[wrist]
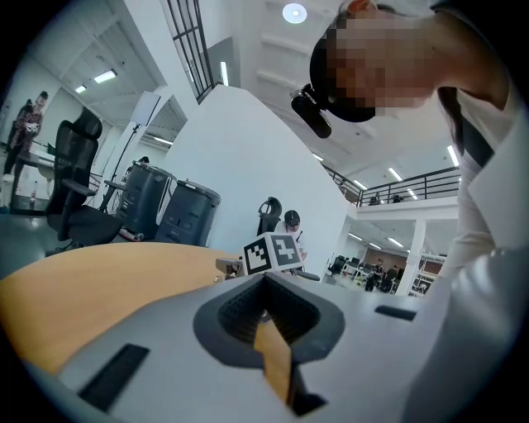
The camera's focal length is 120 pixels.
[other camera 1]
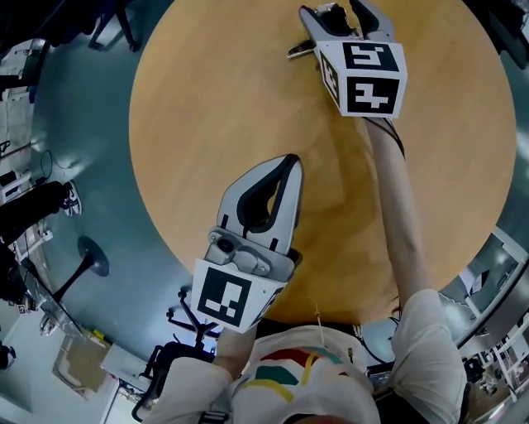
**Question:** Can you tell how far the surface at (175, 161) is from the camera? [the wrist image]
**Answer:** 7.0 ft

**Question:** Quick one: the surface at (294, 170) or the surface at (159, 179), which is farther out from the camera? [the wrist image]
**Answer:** The surface at (294, 170)

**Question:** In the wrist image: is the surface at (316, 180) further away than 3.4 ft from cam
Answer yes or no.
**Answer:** Yes

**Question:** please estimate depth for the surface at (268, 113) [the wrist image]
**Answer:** 8.0 ft

